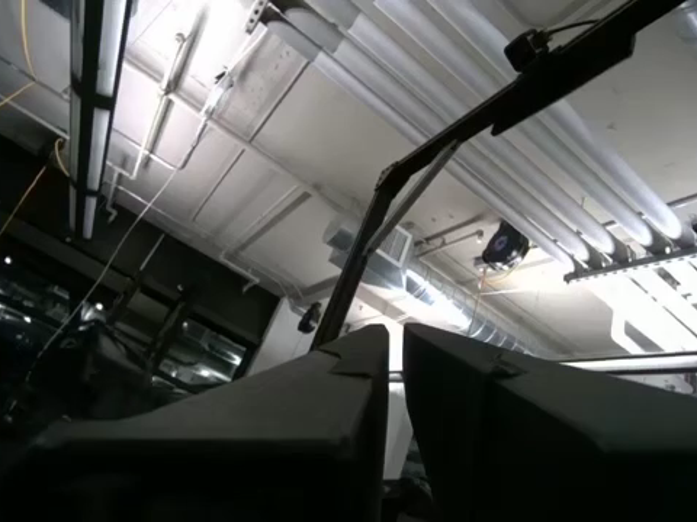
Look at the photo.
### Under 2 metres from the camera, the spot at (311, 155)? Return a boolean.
False

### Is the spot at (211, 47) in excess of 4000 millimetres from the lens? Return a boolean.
False

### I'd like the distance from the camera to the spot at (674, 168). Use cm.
Approximately 211.4 centimetres.

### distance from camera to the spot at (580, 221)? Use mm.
2263 millimetres, roughly.

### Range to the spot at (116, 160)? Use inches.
I'd say 164.5 inches.

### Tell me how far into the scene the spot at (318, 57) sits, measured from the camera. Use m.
Maybe 1.902 metres.

